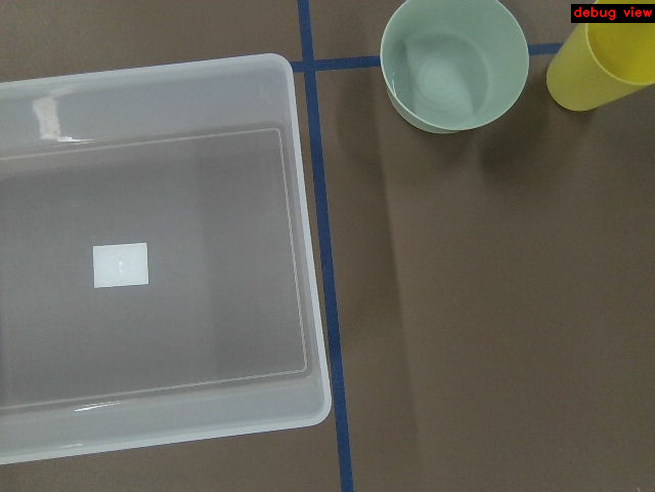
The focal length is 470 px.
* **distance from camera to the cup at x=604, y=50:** 16.5 inches
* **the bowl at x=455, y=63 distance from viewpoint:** 16.8 inches
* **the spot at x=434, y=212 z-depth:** 16.4 inches
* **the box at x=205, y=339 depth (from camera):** 15.8 inches
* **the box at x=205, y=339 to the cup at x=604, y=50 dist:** 16.9 inches
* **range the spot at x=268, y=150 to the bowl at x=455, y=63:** 7.3 inches
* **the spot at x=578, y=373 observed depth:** 16.1 inches
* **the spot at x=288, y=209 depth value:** 16.2 inches
